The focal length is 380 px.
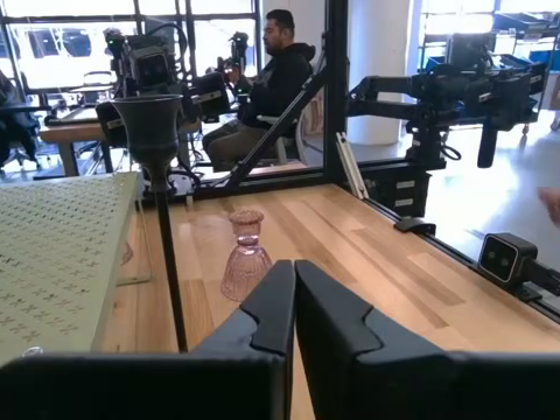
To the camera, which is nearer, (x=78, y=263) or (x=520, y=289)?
(x=78, y=263)

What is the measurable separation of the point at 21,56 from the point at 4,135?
2.507 ft

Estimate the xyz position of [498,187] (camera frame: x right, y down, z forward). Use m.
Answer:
(1.824, -0.190, 3.240)

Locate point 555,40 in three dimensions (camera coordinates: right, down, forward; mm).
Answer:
(2572, -1586, 3651)

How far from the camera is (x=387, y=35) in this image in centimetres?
351.6

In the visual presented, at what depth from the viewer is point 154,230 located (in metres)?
0.650

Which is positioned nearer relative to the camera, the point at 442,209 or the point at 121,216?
the point at 121,216

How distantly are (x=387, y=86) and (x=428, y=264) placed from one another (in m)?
0.492

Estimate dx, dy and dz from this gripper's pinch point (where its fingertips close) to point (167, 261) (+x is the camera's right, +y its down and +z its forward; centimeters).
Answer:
(-6.6, 0.8, 9.2)

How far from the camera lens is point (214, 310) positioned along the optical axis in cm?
42.4

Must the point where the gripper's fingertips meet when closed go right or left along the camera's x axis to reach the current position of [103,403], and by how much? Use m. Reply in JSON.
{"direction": "left", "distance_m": 0.022}

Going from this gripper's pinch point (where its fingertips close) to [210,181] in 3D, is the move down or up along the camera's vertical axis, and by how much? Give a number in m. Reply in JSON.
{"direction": "up", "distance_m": 0.083}

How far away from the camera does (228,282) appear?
0.461 m

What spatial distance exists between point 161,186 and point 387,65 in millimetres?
3807

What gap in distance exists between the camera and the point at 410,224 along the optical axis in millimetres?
621

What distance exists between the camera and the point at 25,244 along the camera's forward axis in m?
0.259

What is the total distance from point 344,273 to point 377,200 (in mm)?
485

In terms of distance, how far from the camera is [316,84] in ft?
2.629

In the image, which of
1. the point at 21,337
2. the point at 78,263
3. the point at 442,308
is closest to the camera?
the point at 21,337

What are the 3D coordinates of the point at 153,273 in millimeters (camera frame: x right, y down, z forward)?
(-174, 87, 509)

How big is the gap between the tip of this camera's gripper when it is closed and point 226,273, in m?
0.363

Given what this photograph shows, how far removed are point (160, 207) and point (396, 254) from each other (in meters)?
0.422

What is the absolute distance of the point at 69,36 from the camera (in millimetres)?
3424

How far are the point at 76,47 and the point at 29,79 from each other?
553mm

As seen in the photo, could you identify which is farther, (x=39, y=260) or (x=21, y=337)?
(x=39, y=260)

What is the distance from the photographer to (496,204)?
9.479 ft

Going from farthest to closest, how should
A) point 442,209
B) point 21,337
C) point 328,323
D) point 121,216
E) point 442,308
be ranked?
1. point 442,209
2. point 442,308
3. point 121,216
4. point 21,337
5. point 328,323
